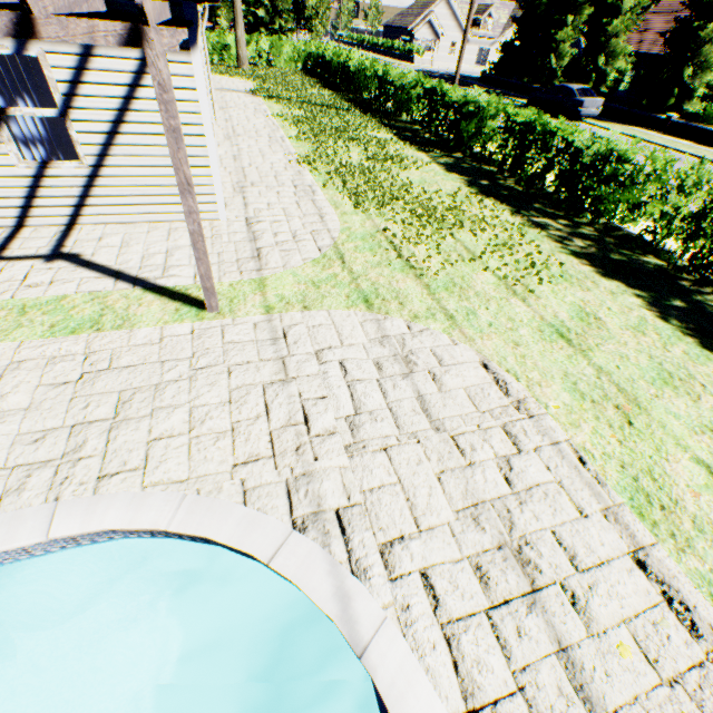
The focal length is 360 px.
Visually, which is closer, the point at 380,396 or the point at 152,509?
the point at 152,509

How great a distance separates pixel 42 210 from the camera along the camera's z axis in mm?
6363

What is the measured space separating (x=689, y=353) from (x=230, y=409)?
6.64 metres

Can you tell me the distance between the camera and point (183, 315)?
16.5 ft

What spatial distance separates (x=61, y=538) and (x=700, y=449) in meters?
6.51

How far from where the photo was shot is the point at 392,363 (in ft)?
15.3

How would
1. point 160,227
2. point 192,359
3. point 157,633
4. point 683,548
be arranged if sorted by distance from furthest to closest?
point 160,227 > point 157,633 > point 192,359 > point 683,548

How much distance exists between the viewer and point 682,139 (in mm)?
19812

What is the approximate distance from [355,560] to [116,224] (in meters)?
7.37

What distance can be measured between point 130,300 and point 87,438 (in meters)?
2.41

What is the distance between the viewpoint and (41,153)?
6.09 m

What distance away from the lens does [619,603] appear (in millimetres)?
2859

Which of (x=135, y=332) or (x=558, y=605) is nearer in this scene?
(x=558, y=605)

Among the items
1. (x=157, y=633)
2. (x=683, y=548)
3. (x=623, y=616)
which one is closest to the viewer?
(x=623, y=616)

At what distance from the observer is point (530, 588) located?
2879 millimetres

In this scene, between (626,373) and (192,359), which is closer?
(192,359)

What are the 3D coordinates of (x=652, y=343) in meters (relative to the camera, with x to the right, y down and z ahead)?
(4.58, -0.20, 5.52)

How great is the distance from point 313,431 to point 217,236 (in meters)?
4.87

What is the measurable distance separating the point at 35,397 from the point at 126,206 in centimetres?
445

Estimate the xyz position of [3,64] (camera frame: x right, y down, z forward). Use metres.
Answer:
(-5.26, -4.36, 5.32)

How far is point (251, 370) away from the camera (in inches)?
172

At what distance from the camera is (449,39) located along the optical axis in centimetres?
5316

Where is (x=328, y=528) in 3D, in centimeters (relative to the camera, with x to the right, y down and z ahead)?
(-25, 149, 308)
